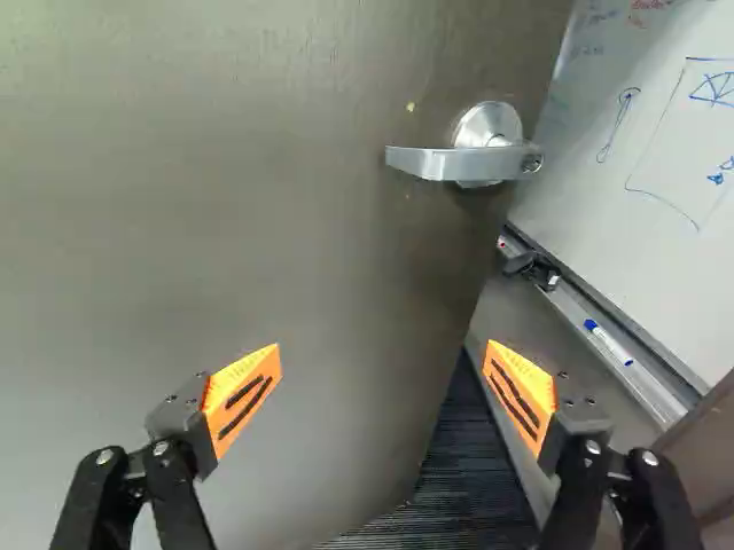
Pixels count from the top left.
Which object lies further away from the lens, point (623, 493) or the marker at pixel (608, 342)?
The marker at pixel (608, 342)
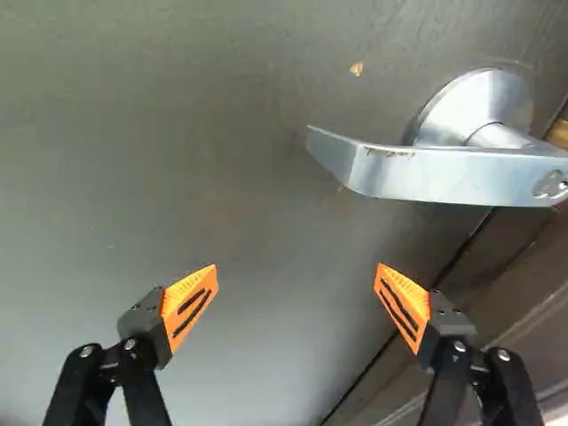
Which object lies further away from the lens, point (399, 262) or point (513, 321)?
Point (399, 262)
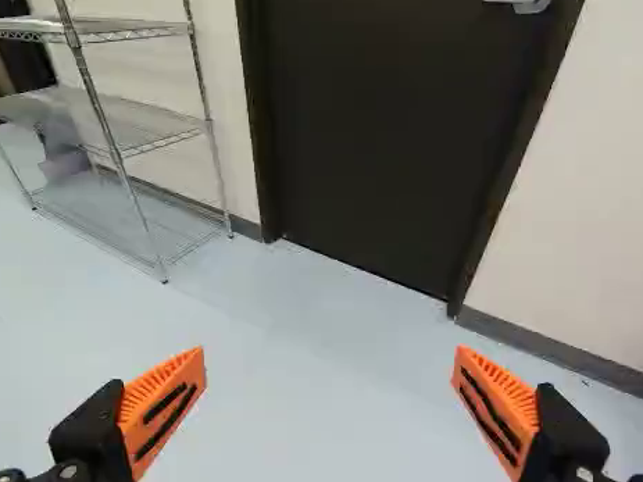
Which object lies further away from the lens, point (302, 85) or the dark door at pixel (386, 85)?
Point (302, 85)
